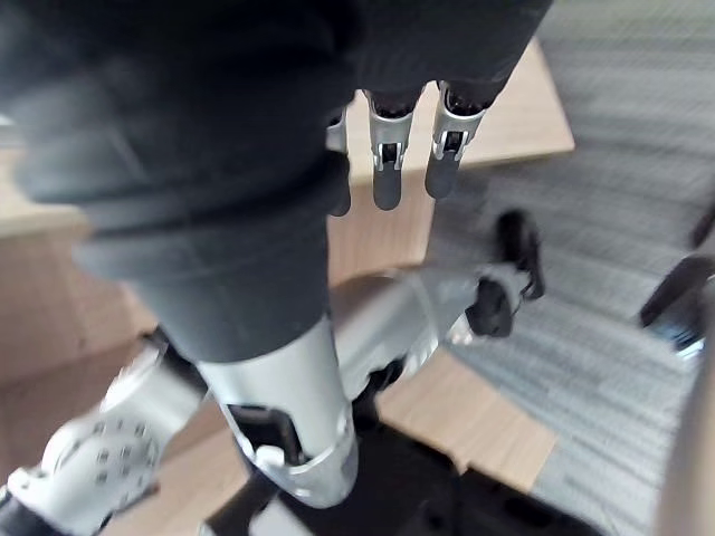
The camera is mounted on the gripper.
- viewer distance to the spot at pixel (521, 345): 0.758m.
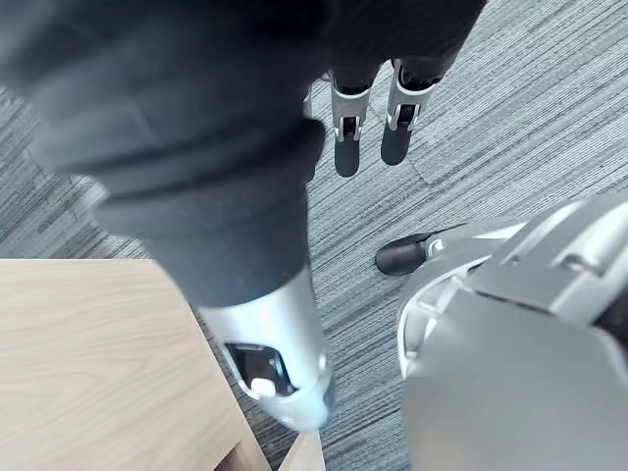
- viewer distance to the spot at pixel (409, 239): 0.532m.
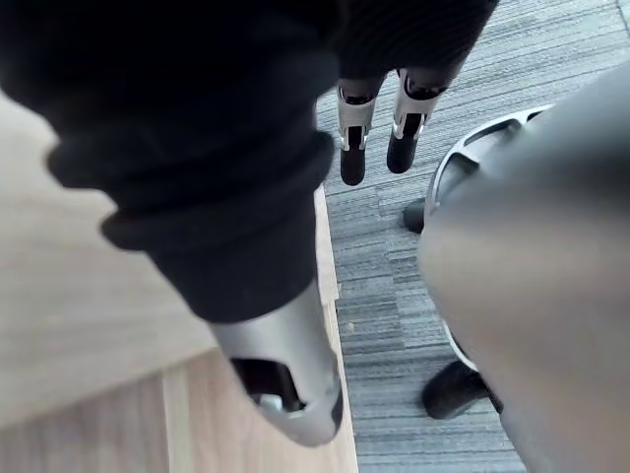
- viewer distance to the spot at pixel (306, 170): 0.051m.
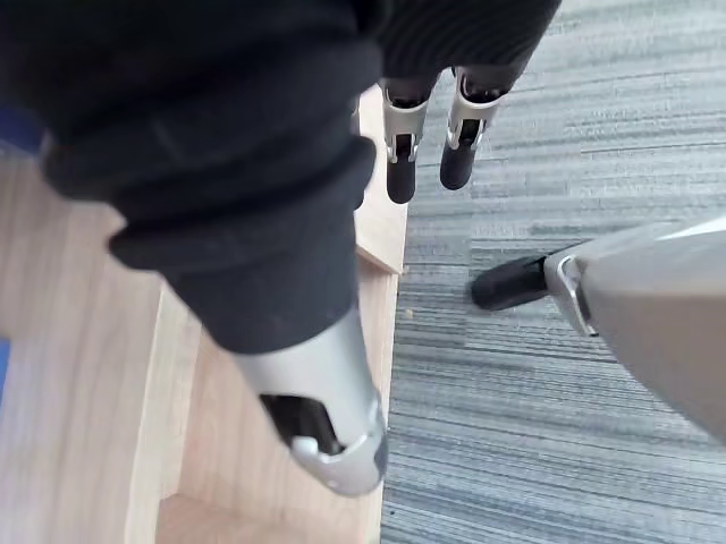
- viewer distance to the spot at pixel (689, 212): 0.482m.
